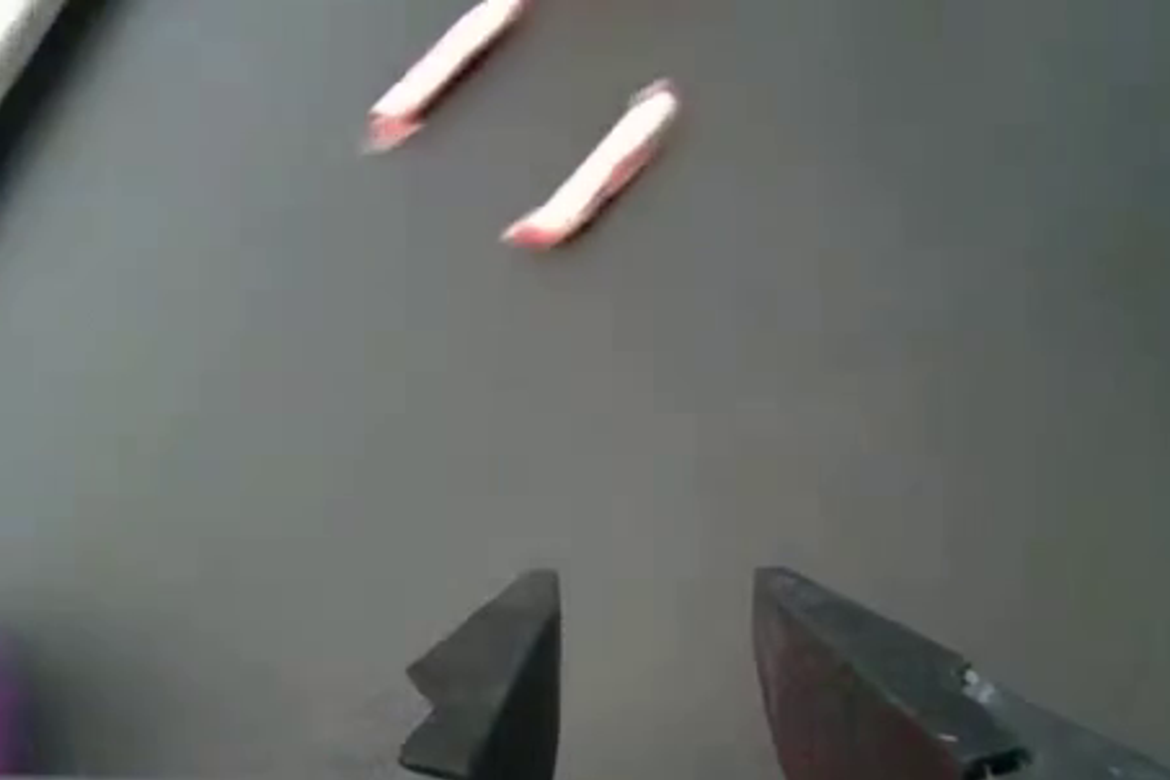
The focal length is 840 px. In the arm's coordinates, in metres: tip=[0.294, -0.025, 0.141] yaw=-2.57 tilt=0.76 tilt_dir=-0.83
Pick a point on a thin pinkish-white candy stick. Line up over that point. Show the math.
Thin pinkish-white candy stick: pixel (626, 151)
Going straight down, the gripper lands at: (691, 733)
Error right in the picture: about -0.013 m
Error up in the picture: about 0.211 m
Picture right, in the arm's axes = (cos(yaw), sin(yaw)) = (cos(-2.57), sin(-2.57)) = (-0.841, -0.541)
Picture up, in the arm's axes = (-sin(yaw), cos(yaw)) = (0.541, -0.841)
Move = error right * picture right + error up * picture up = -0.013 * (-0.841, -0.541) + 0.211 * (0.541, -0.841) = (0.125, -0.170) m
Goal = tip + move = (0.294, -0.025) + (0.125, -0.170) = (0.419, -0.195) m
Distance to move = sqrt(0.125^2 + (-0.170)^2) = 0.211 m
Lined up before the move (within 0.02 m)? 0.211 >= 0.02, so no
